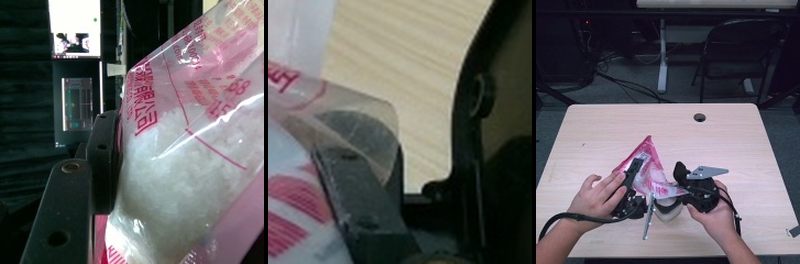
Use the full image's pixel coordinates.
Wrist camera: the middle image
What's the z-distance of the spot at (412,71) from the camera?
1) 27.5 cm 2) 55.9 cm
Answer:
1
Estimate the camera's range to the spot at (515,54).
1) 9.5 cm 2) 2.4 cm 3) 1.2 cm 4) 4.8 cm
Answer:
1
From the camera, how far is the spot at (442,121)?
1) 25.6 cm 2) 14.8 cm
Answer:
1
